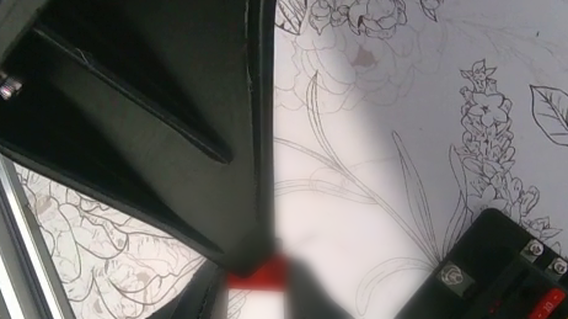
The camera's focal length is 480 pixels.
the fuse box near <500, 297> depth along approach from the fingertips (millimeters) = 38
